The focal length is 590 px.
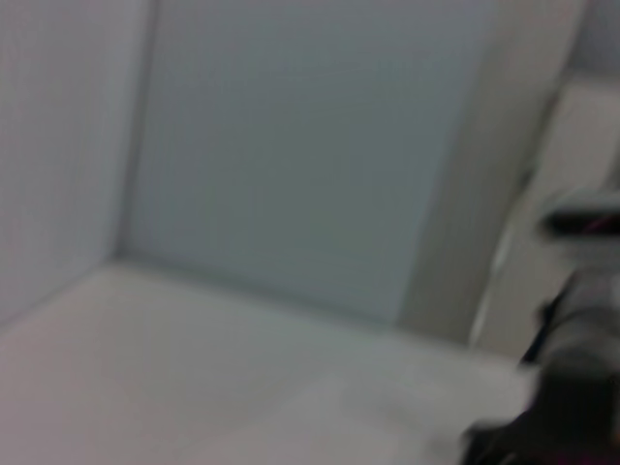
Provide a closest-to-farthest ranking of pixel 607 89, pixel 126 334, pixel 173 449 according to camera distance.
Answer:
pixel 173 449, pixel 126 334, pixel 607 89

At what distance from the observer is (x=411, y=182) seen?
69.7 cm

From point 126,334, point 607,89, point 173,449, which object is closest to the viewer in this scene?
point 173,449

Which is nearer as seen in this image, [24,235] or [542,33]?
[24,235]

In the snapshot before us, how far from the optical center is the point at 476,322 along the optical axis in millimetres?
1606

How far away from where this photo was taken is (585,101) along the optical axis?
1444 millimetres

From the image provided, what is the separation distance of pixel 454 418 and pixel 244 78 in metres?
0.438

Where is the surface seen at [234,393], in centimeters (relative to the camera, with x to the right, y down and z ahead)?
(-6.7, 15.6, 58.1)

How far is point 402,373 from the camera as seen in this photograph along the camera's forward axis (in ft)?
2.213

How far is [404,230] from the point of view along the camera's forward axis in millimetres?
712

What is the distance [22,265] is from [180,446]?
0.814 feet

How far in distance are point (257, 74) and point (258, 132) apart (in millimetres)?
66

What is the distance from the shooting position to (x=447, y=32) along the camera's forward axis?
650 mm

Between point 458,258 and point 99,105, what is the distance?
1.137 meters

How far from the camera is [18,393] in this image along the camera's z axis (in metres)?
0.518

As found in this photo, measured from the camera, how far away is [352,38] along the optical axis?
0.663 metres

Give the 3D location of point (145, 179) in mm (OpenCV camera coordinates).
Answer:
(-195, -68, 730)

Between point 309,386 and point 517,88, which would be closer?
point 309,386

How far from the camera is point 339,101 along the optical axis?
0.682m

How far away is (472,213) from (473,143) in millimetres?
180

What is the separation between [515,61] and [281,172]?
3.237 ft

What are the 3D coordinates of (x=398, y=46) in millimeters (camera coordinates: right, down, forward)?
(106, -209, 660)

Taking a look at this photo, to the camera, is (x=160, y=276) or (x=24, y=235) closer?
(x=24, y=235)
